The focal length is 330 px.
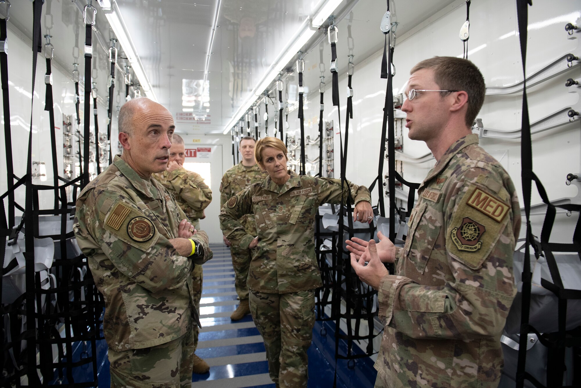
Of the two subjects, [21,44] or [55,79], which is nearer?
[21,44]

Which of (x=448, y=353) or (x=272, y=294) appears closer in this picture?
(x=448, y=353)

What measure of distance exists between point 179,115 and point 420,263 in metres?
6.38

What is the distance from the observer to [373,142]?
3.44m

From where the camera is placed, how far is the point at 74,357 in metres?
2.98

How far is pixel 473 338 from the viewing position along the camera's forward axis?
91 centimetres

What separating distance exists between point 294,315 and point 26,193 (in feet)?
5.13

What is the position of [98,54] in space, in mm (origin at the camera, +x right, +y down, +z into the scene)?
(-1854, -1342, 3213)

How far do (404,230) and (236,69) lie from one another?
2.69 metres

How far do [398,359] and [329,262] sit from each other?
7.32 feet

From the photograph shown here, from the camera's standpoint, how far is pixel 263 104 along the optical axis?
17.8ft

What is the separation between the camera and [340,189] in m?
2.30

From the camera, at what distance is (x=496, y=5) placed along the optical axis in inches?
79.4

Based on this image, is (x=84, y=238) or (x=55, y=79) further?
(x=55, y=79)

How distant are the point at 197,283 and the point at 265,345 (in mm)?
894

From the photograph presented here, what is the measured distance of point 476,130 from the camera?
2100 millimetres

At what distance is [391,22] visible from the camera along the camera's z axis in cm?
235

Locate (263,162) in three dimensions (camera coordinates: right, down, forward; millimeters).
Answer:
(-191, -221, 2361)

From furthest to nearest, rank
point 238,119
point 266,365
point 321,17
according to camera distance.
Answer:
1. point 238,119
2. point 266,365
3. point 321,17

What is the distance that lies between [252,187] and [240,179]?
1588 mm

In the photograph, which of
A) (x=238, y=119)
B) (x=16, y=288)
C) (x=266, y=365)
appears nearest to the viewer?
(x=16, y=288)

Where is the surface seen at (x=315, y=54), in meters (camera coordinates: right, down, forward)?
(0.24, -1.33, 3.17)

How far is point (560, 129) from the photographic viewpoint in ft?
5.44
